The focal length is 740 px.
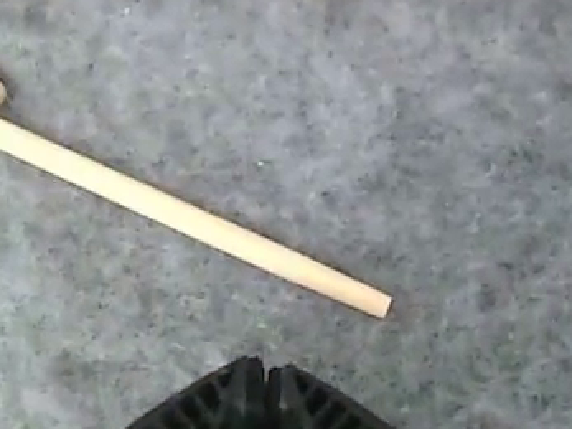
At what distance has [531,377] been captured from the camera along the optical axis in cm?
13.6

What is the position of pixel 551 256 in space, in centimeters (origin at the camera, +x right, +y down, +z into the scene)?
(5.1, 0.8, 14.0)

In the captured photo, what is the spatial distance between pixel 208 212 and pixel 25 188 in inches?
1.44

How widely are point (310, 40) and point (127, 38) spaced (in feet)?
0.122

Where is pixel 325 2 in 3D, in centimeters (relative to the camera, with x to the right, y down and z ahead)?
(0.8, -4.3, 15.4)

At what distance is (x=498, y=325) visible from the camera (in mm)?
138

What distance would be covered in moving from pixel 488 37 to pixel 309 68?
0.037 meters

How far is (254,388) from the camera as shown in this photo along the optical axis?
0.123 metres

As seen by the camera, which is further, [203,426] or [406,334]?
[406,334]

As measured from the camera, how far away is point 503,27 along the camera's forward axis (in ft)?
0.495

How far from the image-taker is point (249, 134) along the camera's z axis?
15.0 centimetres

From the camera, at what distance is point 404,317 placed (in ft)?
0.459

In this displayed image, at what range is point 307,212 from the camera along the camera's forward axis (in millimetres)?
146

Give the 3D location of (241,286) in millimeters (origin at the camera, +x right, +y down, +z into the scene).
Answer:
(-9, 14, 143)

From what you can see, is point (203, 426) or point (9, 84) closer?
point (203, 426)

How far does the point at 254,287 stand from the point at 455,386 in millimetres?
43

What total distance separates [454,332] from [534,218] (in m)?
0.027

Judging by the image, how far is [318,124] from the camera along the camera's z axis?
149 millimetres

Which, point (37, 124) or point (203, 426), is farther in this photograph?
point (37, 124)

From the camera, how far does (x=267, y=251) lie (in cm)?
14.2

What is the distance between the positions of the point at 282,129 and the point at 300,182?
1.1 centimetres
